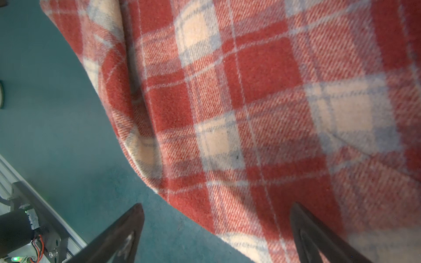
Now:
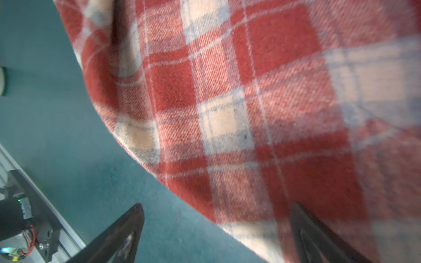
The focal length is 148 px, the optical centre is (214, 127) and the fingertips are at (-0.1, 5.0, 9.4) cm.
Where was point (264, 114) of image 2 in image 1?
[253, 137]
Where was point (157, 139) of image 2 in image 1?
[159, 155]
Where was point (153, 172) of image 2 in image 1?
[155, 187]
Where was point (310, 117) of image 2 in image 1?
[293, 144]
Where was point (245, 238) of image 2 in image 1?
[241, 246]
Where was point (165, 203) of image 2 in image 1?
[168, 213]
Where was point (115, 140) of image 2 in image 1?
[121, 151]
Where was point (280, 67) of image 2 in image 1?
[266, 96]
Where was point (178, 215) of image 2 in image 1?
[180, 224]
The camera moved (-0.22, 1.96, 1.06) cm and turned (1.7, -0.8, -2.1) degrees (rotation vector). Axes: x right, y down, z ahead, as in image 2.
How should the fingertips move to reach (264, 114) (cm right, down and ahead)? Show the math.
In image 1: (253, 137)
Lens distortion: small
Corrected for the turn = (253, 137) rotated by (-1.7, 0.8, 2.1) degrees = (255, 143)
Parallax in y = 143 - 114 = 29 px
Pixels from centre = 143 - 127 = 16 px
Depth = (focal length × move down - pixels from centre × move ahead) / parallax = (148 × 1.96 - 16 × 1.06) / 29 = (290.08 - 16.96) / 29 = 273.12 / 29 = 9.4 cm
Right of the camera = (x - centre x) × depth / focal length = (264 - 214) × 9.4 / 148 = 3.2 cm
Down from the camera = (y - centre y) × depth / focal length = (114 - 127) × 9.4 / 148 = -0.8 cm
From the fingertips = (right, down, depth) - fingertips = (3.2, -0.8, 9.4) - (-0.1, 5.0, 9.4) = (3.3, -5.8, 0.0) cm
Between the fingers? no
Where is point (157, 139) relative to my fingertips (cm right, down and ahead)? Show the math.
In image 1: (159, 155)
Lens distortion: small
Corrected for the turn = (159, 155) rotated by (-1.7, 0.8, 2.1) degrees = (160, 157)
Parallax in y = 157 - 139 = 18 px
Pixels from centre = 157 - 127 = 30 px
Depth = (focal length × move down - pixels from centre × move ahead) / parallax = (148 × 1.96 - 30 × 1.06) / 18 = (290.08 - 31.8) / 18 = 258.28 / 18 = 14.3 cm
Right of the camera ≈ -5.6 cm
Down from the camera ≈ 1.0 cm
From the fingertips = (right, down, depth) - fingertips = (-5.6, 1.0, 14.3) - (-0.1, 5.0, 9.4) = (-5.5, -4.0, 4.9) cm
Between the fingers? no
